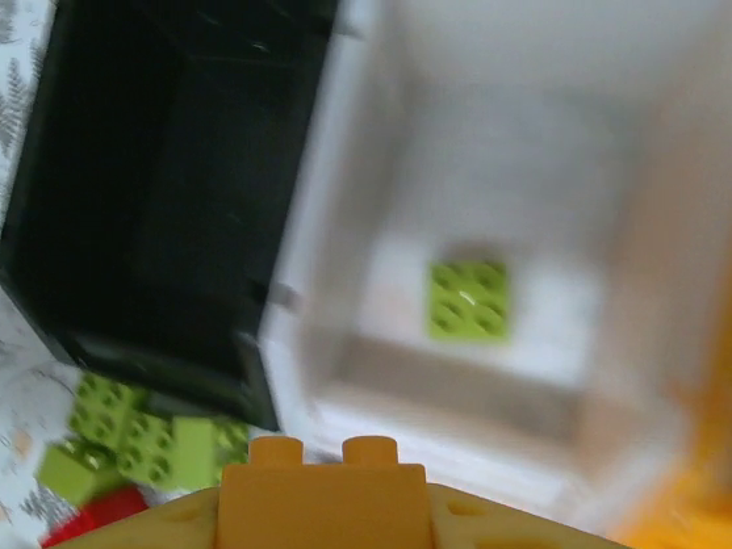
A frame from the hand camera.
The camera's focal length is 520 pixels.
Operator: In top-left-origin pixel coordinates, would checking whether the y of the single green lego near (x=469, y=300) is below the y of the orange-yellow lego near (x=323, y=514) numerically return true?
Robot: yes
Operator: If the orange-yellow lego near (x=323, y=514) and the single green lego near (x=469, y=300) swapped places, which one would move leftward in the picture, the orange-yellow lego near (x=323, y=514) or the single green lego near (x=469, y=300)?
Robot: the single green lego
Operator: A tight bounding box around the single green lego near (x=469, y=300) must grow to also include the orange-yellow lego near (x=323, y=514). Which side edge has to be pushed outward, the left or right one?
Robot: left
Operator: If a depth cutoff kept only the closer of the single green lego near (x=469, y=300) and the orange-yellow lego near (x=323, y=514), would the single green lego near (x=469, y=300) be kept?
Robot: no
